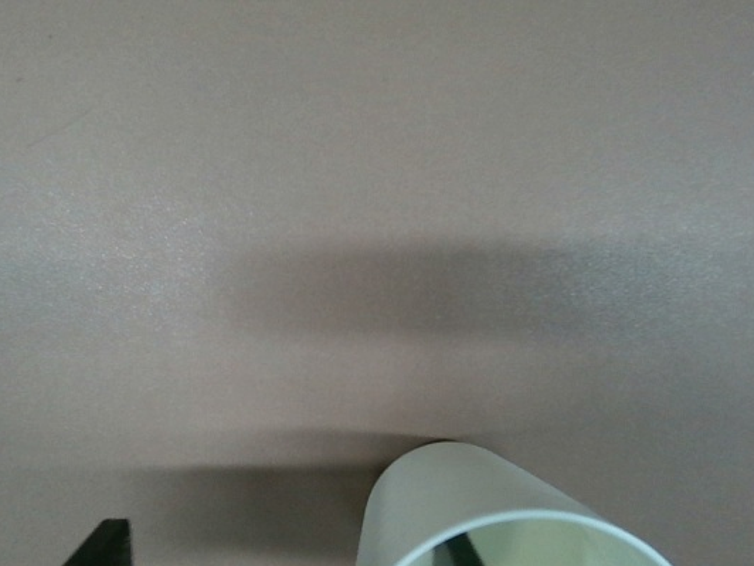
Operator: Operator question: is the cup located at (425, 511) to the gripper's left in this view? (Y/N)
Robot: N
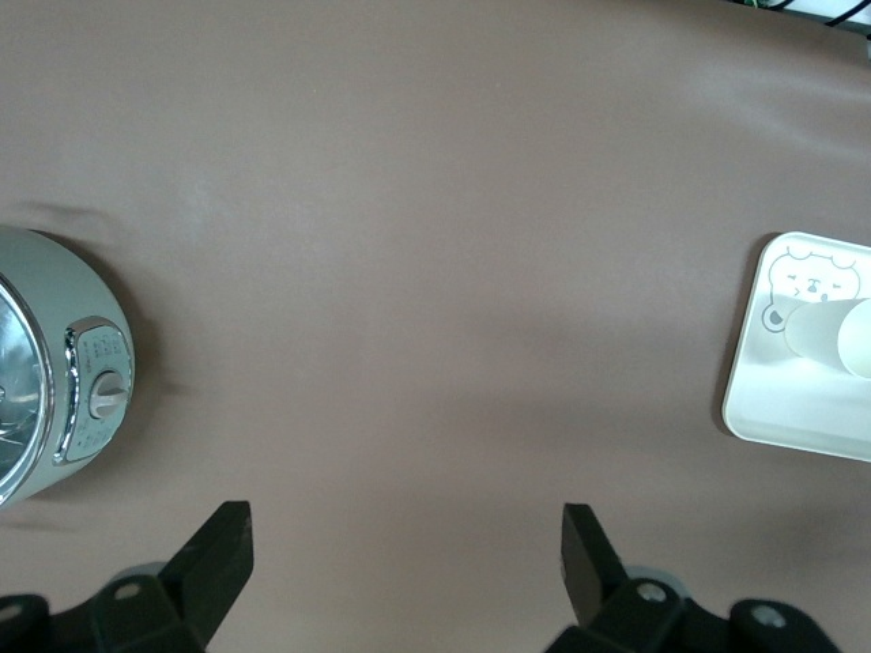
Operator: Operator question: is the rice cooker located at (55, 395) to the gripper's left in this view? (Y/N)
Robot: Y
